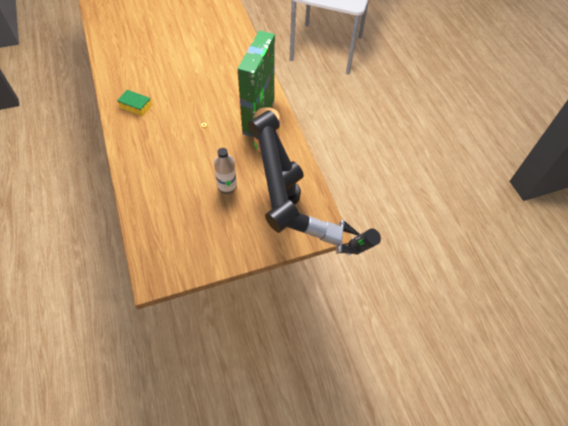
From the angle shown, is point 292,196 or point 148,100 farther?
point 148,100

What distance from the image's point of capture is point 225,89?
5.911 feet

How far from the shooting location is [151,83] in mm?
1806

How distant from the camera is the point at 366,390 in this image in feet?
6.603

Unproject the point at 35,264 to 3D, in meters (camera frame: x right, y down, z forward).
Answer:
(-1.172, 0.245, 2.297)

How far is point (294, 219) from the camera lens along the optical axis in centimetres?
125.3

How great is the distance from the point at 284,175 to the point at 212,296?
3.320 feet

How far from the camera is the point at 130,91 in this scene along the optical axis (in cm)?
172.8

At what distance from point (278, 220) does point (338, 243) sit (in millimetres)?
194

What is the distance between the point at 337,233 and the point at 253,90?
536 mm

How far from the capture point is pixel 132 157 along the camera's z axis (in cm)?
161.7

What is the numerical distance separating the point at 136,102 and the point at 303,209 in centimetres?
71.9

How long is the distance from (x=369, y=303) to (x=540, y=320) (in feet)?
2.656

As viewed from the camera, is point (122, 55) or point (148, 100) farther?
point (122, 55)

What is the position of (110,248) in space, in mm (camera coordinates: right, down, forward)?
(-841, 175, 2350)

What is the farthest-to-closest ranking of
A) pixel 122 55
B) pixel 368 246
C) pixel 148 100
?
pixel 122 55
pixel 148 100
pixel 368 246

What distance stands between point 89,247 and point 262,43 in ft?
4.620

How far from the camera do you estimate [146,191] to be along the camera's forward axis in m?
1.546

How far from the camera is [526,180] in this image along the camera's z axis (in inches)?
97.81

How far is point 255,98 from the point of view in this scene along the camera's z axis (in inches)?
59.76

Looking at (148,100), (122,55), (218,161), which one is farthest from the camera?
(122,55)

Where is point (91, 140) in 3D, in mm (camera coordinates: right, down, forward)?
(-1072, -404, 2709)

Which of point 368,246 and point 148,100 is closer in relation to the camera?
point 368,246
